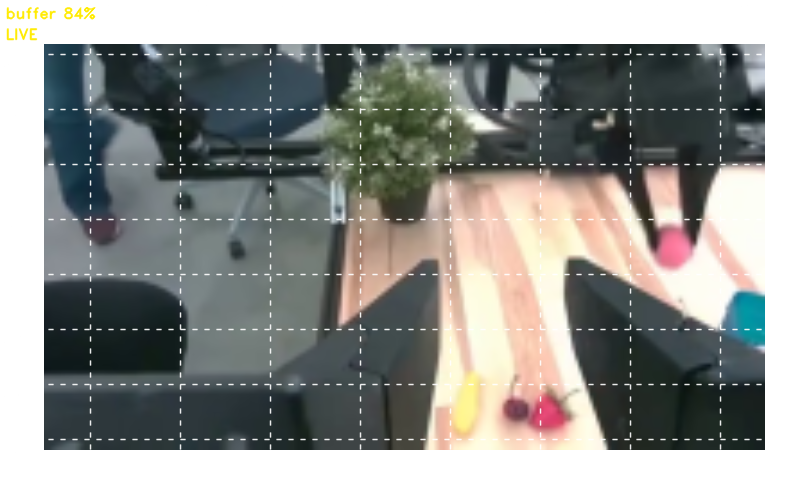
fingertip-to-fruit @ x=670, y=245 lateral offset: Right 13.9 cm.
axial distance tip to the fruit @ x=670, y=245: 20.0 cm.
